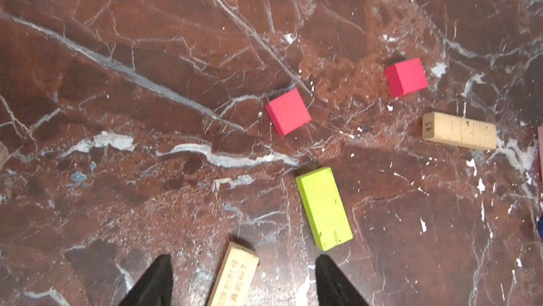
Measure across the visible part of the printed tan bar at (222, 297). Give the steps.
Actual size ≈ 2.8 cm
Edge pixels: (210, 293), (243, 305)
Size in pixels = √((243 − 210)² + (305 − 293)²) = 35 px
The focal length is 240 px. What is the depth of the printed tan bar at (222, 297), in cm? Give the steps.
Depth = focal length × actual size ÷ size in pixels = 240 × 2.8 ÷ 35 = 19.2 cm
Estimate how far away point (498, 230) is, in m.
0.254
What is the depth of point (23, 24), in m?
0.201
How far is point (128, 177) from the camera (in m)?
0.200
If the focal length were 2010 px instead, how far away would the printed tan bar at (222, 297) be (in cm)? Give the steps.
Depth = focal length × actual size ÷ size in pixels = 2010 × 2.8 ÷ 35 = 160.8 cm
